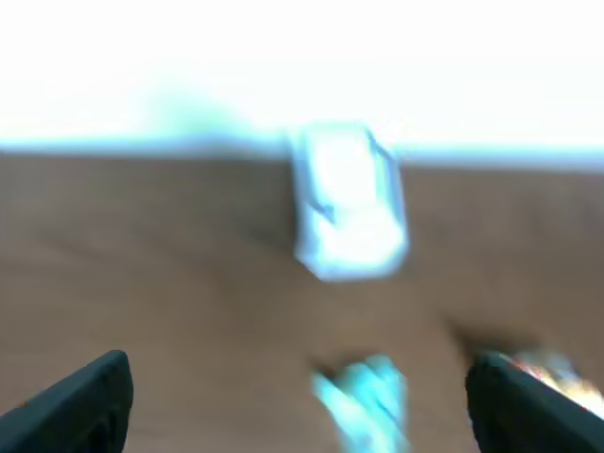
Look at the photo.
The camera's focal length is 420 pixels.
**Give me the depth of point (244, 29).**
0.333 metres

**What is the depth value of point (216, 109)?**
0.404 metres

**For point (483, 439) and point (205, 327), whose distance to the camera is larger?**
Point (205, 327)

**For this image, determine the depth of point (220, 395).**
0.370 metres

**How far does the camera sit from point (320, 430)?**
0.371 metres

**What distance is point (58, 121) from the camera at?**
0.402 metres

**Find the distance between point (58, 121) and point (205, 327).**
0.245 metres

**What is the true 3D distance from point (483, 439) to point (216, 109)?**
0.376 metres

